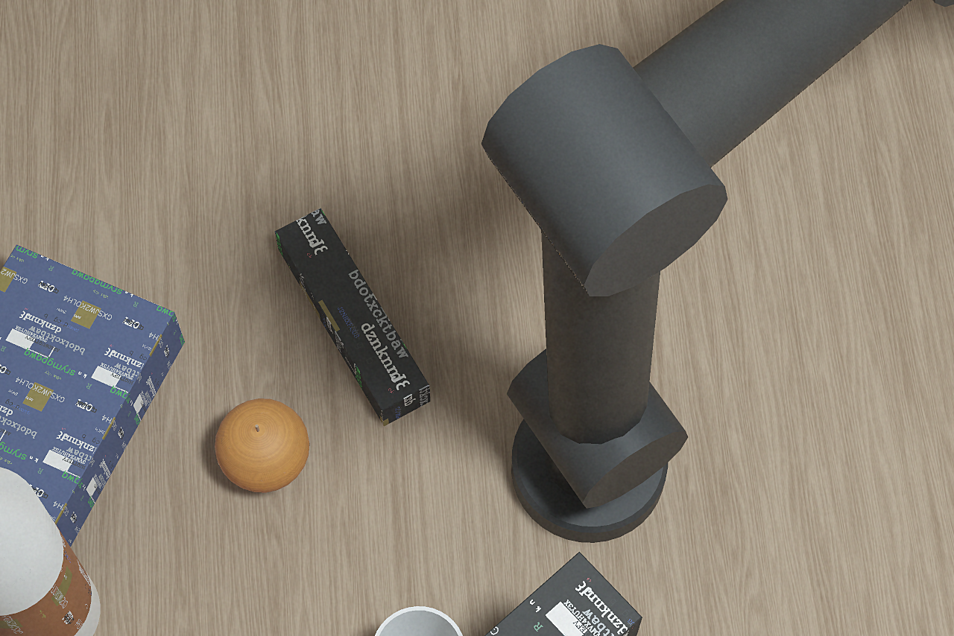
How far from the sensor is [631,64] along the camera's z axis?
70.14 inches

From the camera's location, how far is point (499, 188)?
173.0 centimetres

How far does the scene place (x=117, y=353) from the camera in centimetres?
159.6

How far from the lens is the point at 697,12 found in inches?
71.02

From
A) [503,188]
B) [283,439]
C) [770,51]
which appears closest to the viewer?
[770,51]

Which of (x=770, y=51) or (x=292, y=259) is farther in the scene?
(x=292, y=259)

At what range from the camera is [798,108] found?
1.76 metres

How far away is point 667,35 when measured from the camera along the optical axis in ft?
5.89

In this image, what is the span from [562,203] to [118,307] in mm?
641

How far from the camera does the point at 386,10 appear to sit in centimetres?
180.4

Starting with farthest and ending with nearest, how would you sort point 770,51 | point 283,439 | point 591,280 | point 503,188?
point 503,188 > point 283,439 > point 770,51 > point 591,280

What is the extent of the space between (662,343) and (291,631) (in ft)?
1.30

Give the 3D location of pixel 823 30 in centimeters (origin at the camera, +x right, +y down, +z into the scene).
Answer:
(21.3, -17.6, 120.3)

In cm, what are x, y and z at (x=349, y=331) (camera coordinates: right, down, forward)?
(-10.7, 1.2, 163.3)

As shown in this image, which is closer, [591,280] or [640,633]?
[591,280]

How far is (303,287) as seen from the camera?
1676 millimetres

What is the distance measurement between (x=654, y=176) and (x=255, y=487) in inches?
24.63

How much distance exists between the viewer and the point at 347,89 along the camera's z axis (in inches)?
69.69

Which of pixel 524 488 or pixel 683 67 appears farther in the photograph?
pixel 524 488

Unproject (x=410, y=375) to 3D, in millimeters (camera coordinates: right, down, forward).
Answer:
(-55, 48, 1618)

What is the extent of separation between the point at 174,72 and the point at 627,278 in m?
0.78

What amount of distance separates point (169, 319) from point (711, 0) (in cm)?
58.9

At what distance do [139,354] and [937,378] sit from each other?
2.194 feet
